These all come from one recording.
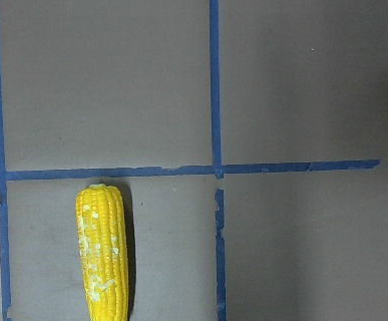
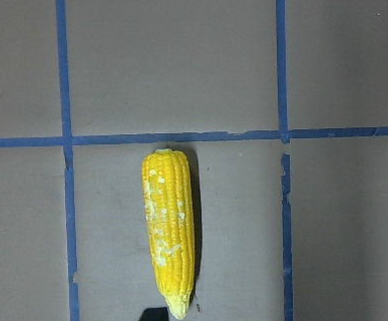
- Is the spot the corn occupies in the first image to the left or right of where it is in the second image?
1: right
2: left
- 2
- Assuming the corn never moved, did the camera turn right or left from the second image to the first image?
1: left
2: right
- 2
